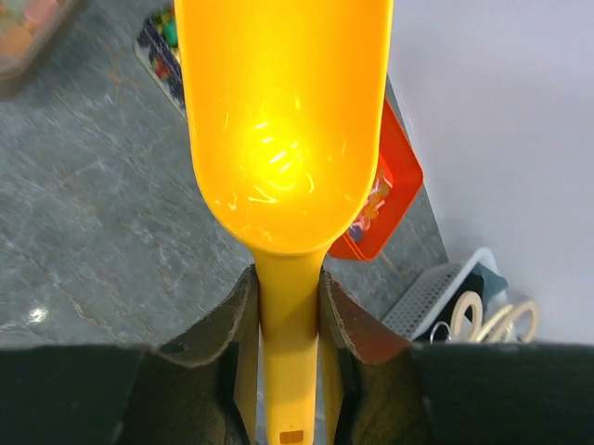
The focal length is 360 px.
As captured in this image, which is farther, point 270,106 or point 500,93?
point 500,93

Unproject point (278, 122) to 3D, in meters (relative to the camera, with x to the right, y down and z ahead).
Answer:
(-0.005, -0.031, 0.110)

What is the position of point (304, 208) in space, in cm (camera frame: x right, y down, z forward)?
(0.3, -0.5, 11.6)

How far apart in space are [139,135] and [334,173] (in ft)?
0.970

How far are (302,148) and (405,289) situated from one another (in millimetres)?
541

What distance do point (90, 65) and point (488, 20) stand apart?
476 millimetres

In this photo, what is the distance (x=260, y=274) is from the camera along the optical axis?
12.6 cm

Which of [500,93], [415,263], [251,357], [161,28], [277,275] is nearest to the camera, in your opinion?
[251,357]

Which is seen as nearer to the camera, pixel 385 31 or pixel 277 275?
pixel 385 31

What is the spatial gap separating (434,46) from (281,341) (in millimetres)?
540

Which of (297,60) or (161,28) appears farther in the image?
(161,28)

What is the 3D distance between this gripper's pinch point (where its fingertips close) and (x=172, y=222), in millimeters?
255

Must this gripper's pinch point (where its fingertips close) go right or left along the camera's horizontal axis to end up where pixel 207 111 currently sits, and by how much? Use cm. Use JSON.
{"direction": "left", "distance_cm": 2.4}

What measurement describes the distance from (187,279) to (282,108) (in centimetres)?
30.6

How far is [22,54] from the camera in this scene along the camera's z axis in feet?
0.950

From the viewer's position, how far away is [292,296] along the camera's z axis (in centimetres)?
12.6

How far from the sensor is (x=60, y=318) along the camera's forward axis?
31.0 cm

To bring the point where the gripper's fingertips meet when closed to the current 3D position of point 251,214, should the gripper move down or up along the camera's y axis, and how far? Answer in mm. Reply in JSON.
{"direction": "up", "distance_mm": 24}

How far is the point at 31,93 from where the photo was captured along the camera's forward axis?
0.299 m

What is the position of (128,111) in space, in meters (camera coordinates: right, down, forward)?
(-0.160, -0.107, 0.345)

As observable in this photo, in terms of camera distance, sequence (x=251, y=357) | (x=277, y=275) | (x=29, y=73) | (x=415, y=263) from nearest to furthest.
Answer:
1. (x=251, y=357)
2. (x=277, y=275)
3. (x=29, y=73)
4. (x=415, y=263)

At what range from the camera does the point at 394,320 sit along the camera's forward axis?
1.733 feet

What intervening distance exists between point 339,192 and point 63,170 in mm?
294

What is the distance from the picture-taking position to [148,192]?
0.356 metres

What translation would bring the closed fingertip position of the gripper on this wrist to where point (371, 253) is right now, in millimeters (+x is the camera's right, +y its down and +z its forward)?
(102, 19, 329)

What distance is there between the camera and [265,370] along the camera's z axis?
14.4cm

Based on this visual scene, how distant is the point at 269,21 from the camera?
0.098m
